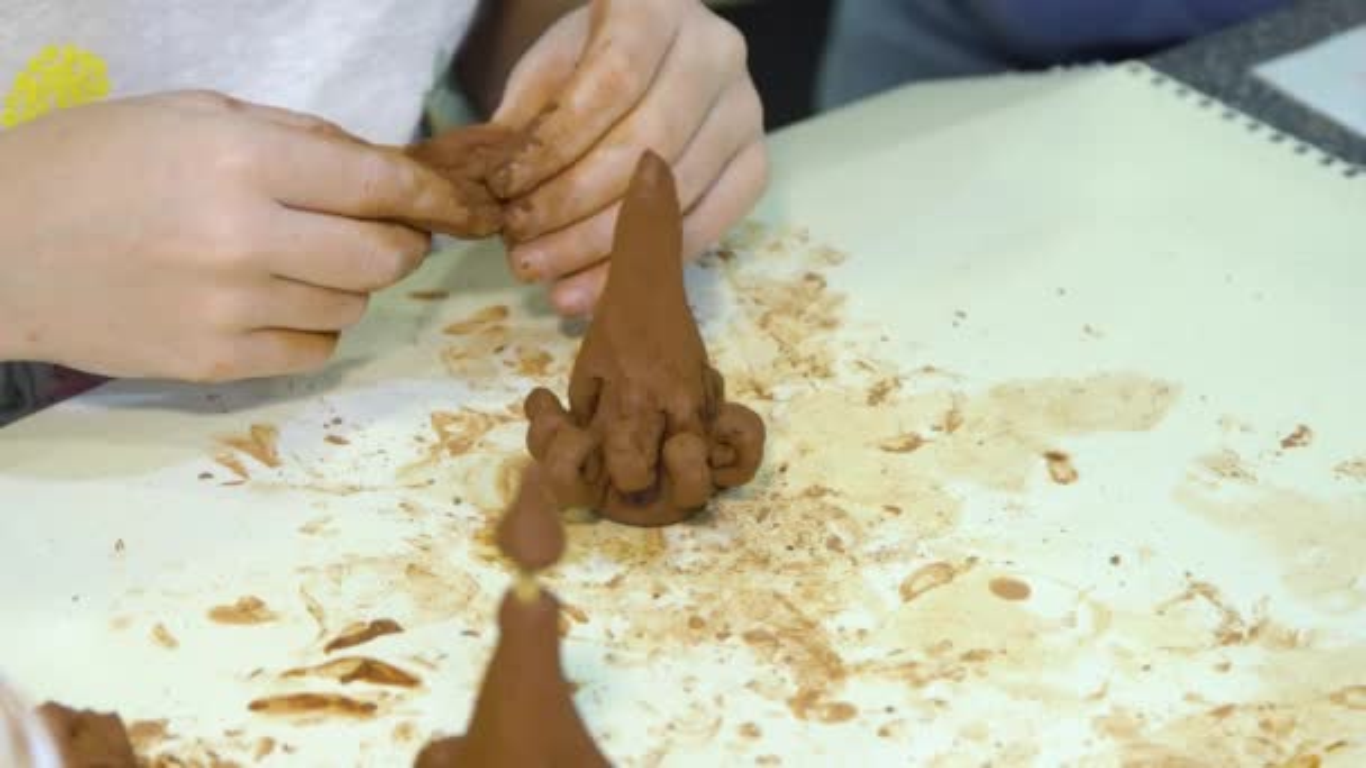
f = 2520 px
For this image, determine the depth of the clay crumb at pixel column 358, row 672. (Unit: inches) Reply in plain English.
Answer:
24.4 inches.
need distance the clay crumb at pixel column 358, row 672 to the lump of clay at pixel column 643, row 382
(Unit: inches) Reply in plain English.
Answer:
That's roughly 4.2 inches.
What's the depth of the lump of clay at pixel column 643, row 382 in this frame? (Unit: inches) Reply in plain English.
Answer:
About 26.0 inches from the camera.
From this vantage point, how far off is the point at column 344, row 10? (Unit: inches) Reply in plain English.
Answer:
31.9 inches, roughly.
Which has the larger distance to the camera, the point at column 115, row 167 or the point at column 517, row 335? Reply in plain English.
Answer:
The point at column 517, row 335 is the more distant one.
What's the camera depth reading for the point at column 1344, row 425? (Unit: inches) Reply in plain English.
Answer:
Approximately 28.1 inches.
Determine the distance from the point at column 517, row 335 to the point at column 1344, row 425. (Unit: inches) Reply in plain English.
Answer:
~9.5 inches
